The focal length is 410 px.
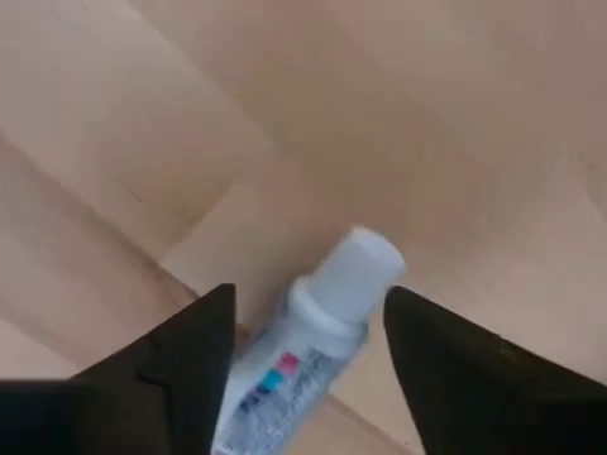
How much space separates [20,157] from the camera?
0.095m

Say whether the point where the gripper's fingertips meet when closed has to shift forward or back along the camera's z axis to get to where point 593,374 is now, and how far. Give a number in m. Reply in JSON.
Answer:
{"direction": "forward", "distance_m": 0.026}

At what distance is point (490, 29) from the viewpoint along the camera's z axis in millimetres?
92

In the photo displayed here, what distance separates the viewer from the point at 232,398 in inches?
4.11

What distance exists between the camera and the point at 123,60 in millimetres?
89

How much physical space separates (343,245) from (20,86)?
8.3cm

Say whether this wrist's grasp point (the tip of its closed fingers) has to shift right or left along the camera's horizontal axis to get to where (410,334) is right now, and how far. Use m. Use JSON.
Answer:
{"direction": "right", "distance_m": 0.019}

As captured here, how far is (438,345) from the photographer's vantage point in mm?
78

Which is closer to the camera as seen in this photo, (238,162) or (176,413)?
(176,413)

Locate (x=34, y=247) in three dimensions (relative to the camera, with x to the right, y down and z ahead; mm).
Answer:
(-72, 5, 105)

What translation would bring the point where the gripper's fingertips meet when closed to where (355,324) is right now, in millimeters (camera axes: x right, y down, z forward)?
(8, 4, -10)

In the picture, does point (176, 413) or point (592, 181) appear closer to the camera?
point (176, 413)

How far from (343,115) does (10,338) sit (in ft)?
0.375

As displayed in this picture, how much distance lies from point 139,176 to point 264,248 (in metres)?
0.037

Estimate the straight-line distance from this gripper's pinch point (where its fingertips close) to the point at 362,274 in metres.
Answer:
0.018

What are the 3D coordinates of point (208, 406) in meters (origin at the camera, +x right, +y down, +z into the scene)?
(-0.019, 0.035, 0.079)

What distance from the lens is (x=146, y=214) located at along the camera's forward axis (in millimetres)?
103

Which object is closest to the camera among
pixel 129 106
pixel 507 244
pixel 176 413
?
pixel 176 413

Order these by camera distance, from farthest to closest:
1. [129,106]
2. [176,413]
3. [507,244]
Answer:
[507,244] → [129,106] → [176,413]

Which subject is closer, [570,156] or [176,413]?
[176,413]

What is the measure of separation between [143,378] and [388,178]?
7.2cm

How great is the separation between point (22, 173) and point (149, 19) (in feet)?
0.162

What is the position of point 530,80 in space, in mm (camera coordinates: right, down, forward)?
(52, -34, 97)

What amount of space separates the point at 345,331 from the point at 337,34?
0.067m

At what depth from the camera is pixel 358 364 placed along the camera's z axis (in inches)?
5.03

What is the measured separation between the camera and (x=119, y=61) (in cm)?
8.9

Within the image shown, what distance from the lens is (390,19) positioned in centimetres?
8.9
